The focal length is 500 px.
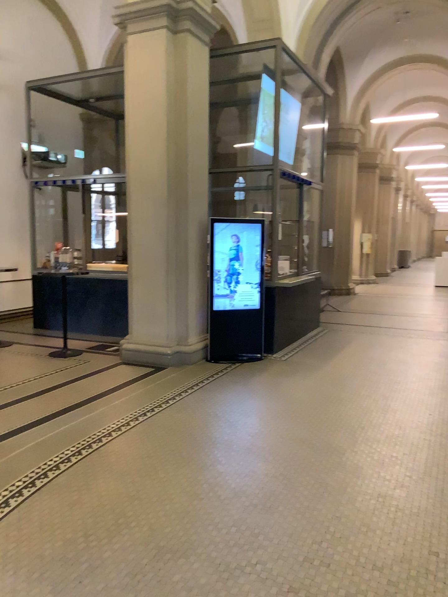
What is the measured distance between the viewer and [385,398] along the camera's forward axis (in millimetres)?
4656

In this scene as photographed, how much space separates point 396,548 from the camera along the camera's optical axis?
2488 mm

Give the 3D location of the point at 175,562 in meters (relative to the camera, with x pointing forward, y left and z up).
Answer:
(2.36, 0.23, -1.28)

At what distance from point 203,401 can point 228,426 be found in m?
0.70

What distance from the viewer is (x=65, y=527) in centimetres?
264

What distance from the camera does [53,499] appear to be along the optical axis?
2914 millimetres

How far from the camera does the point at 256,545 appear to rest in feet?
8.18

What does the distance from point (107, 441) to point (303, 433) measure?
1518mm

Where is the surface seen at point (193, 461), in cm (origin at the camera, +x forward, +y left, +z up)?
(342, 20, -117)

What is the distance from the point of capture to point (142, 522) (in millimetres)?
2689

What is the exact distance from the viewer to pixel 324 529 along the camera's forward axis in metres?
2.64

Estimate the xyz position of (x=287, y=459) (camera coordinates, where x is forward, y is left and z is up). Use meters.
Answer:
(3.48, -0.45, -1.17)

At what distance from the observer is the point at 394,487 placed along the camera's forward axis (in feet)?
10.2

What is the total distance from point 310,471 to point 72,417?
2079 millimetres

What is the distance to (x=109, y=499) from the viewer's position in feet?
9.57
